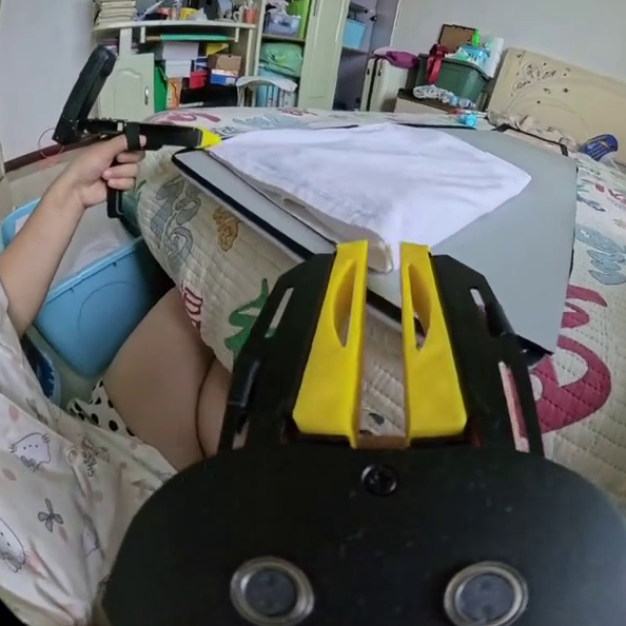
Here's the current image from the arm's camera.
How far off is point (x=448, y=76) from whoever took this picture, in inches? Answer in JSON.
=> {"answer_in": 67.8}
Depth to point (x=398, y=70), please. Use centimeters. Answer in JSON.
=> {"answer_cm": 198.6}
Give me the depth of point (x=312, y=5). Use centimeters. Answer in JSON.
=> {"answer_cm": 178.2}
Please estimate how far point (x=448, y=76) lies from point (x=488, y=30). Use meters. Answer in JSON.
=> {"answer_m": 0.705}
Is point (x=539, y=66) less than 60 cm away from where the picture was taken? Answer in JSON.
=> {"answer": false}
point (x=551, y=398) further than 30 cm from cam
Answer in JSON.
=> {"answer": false}
